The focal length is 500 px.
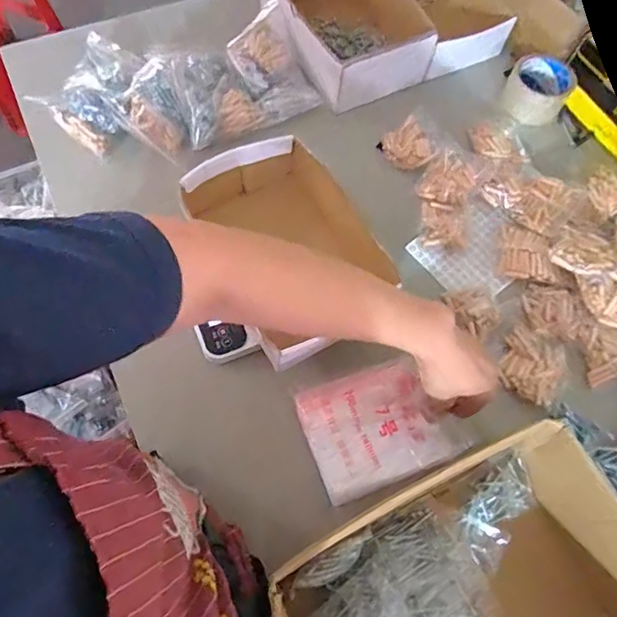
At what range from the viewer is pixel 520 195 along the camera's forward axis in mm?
678

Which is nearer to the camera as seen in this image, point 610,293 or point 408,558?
point 408,558

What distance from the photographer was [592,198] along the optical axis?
684mm

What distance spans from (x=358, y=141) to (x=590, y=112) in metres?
0.344

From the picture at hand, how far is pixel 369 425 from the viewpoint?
1.821ft

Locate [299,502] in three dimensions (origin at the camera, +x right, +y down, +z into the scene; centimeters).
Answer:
(-0.9, 20.9, 53.8)

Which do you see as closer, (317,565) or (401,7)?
(317,565)

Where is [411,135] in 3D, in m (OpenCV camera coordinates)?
(0.146, -0.246, 0.707)

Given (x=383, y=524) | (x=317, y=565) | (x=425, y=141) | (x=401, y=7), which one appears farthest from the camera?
(x=401, y=7)

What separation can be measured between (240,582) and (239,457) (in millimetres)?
165

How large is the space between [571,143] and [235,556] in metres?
0.718

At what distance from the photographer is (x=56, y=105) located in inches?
25.99

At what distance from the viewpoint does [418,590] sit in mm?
465

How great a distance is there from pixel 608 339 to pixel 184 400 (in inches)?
20.15

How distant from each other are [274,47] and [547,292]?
0.515m

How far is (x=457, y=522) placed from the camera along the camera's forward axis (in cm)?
51.4

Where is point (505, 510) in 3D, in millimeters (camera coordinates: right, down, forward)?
(207, 212, 524)

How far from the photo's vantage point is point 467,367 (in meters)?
0.469

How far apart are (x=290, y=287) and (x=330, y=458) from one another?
0.271 meters

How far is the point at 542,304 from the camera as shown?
635mm

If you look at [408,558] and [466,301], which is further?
[466,301]

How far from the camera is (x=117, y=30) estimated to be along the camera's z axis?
0.798m

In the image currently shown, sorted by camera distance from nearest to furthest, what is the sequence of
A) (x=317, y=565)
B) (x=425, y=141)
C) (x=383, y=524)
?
(x=317, y=565)
(x=383, y=524)
(x=425, y=141)
